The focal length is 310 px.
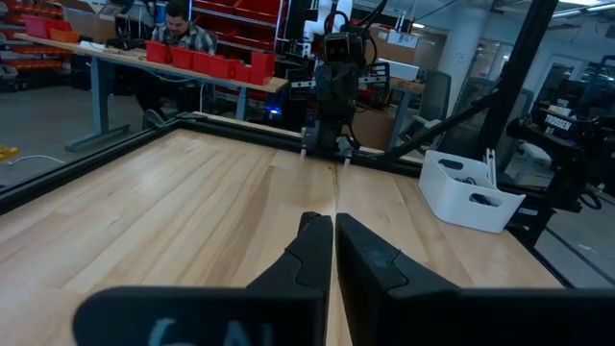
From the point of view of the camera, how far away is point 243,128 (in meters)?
0.806

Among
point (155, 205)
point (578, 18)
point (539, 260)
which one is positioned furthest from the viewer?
point (578, 18)

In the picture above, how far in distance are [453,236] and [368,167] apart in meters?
0.292

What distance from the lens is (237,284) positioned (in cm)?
32.6

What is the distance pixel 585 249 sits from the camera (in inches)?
107.90

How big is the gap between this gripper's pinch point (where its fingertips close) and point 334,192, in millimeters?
486

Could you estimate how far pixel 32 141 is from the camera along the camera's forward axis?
94.96 inches

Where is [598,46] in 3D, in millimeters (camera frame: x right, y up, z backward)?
(3831, 1721, -4101)

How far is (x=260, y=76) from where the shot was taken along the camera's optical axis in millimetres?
2198

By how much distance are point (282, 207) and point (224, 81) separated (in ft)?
6.131

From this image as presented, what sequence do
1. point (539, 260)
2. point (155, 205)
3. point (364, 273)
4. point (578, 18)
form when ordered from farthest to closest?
point (578, 18)
point (539, 260)
point (155, 205)
point (364, 273)

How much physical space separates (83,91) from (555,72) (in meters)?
6.339

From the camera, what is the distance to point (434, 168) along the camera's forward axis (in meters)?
0.615

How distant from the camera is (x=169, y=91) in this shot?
2.876 metres

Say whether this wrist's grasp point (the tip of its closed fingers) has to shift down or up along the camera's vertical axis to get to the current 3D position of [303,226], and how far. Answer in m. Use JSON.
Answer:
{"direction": "down", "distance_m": 0.053}

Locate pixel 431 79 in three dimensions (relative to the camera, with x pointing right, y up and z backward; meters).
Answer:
(1.150, 0.912, -2.918)

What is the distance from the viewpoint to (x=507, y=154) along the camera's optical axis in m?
2.202

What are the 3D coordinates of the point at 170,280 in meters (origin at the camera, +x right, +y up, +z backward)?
(-0.141, -0.105, -0.312)

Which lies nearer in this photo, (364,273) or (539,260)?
(364,273)

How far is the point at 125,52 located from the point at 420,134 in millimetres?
2509

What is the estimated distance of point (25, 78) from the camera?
3.395 m

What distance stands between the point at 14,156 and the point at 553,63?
596.3 centimetres

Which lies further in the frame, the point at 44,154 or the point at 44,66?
the point at 44,66

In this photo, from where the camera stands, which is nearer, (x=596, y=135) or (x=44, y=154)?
(x=596, y=135)

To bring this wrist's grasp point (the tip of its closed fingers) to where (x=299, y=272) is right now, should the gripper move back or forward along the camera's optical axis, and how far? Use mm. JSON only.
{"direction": "back", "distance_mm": 45}

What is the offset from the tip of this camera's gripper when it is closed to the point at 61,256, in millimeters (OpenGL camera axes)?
(-261, -62, -201)

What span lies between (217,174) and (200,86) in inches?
97.83
